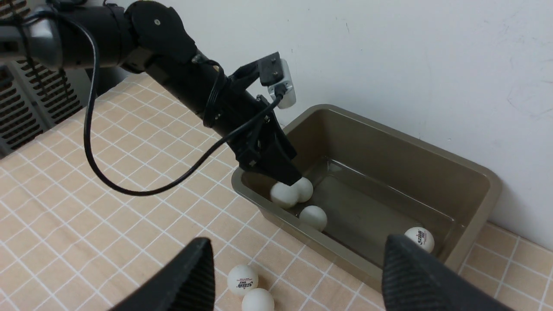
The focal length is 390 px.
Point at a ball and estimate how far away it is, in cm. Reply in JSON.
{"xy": [243, 280], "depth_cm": 49.1}
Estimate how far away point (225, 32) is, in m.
0.711
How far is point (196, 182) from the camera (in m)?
0.665
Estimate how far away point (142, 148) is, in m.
0.735
